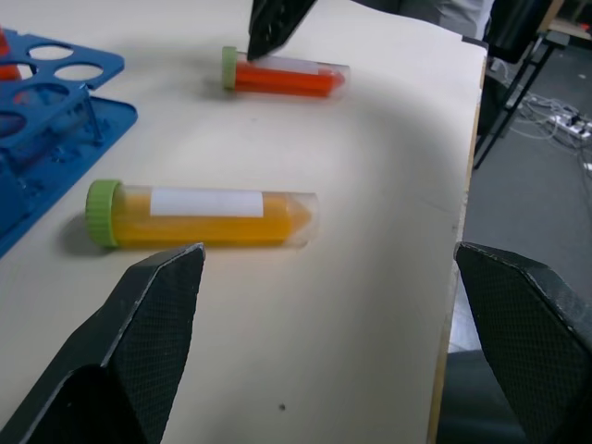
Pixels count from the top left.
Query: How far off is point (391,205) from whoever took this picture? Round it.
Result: 0.25 m.
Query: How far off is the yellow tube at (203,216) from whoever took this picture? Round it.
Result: 0.19 m.
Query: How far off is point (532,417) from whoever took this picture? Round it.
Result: 0.07 m.
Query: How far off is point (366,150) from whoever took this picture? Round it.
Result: 0.29 m.
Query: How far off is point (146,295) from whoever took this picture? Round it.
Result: 0.07 m.
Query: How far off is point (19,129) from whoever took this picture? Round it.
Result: 0.19 m.
